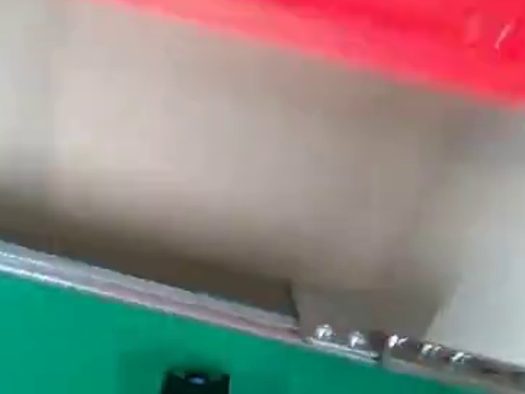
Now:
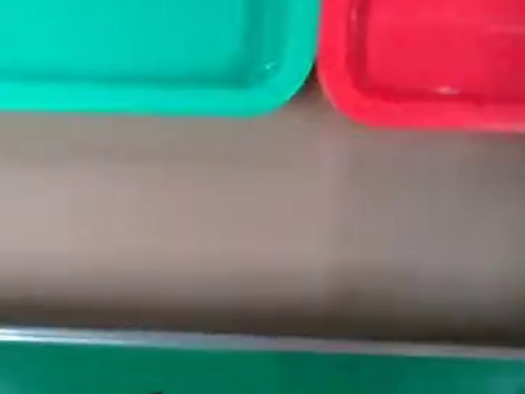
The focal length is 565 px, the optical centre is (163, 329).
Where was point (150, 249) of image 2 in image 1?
out of view
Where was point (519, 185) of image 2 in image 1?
[241, 92]
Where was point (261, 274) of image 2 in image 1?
out of view
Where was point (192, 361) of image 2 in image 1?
out of view
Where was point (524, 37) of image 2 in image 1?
out of view
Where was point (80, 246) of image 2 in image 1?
out of view
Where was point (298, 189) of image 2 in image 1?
out of view
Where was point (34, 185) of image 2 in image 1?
out of view
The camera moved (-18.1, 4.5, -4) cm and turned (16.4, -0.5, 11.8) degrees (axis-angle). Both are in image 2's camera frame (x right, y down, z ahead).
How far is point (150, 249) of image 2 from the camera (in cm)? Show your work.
In image 1: out of view, so can't triangulate
Estimated depth ≈ 34.0 cm
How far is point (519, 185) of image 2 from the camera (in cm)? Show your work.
In image 1: (241, 92)
Lens distortion: small
Without the rotation = (241, 92) rotated by (-16.4, 0.5, -11.8) degrees = (209, 255)
Parallax in x = 209 − 519 = -310 px
Pixels from centre = 209 − 163 = 46 px
Depth = (focal length × move right − pixels from centre × move ahead) ÷ parallax = (565 × (-18.1) − 46 × (-4)) ÷ (-310) = (-10226.5 − (-184)) ÷ (-310) = -10042.5 ÷ (-310) = 32.4 cm
